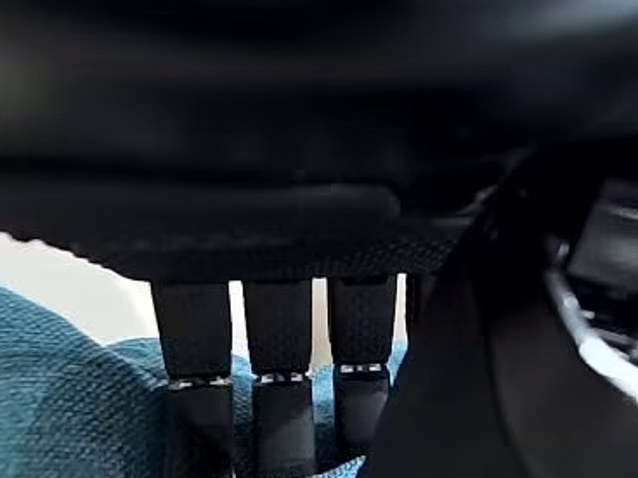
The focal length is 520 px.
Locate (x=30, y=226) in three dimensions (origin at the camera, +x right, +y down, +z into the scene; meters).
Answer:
(-0.037, -0.001, 0.069)

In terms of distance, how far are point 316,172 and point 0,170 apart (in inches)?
1.43

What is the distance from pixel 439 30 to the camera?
0.05 metres

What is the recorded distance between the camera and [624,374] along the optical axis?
2.14 inches

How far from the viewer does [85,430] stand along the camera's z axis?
9.4cm

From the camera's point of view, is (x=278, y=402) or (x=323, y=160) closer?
(x=323, y=160)

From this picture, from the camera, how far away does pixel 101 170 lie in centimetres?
6.3

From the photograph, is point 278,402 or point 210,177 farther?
point 278,402

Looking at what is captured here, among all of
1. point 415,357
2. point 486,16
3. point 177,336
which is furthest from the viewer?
point 177,336

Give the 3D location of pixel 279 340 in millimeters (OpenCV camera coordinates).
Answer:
(-9, 23, 115)

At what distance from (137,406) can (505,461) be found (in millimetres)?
73

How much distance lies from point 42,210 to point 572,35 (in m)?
0.06

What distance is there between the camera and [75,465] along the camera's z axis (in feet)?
0.29

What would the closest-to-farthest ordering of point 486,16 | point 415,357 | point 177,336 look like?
1. point 486,16
2. point 415,357
3. point 177,336

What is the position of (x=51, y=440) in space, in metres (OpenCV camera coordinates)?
(-0.049, 0.036, 0.090)

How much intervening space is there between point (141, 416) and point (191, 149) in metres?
0.07

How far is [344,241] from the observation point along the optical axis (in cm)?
8.0

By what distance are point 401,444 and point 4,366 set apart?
0.08m

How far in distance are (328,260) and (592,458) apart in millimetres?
48

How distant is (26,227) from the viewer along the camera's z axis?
0.226ft

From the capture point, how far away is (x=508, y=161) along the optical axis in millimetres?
64

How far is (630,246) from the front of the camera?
0.209ft

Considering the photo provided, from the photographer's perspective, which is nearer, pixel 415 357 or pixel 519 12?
pixel 519 12
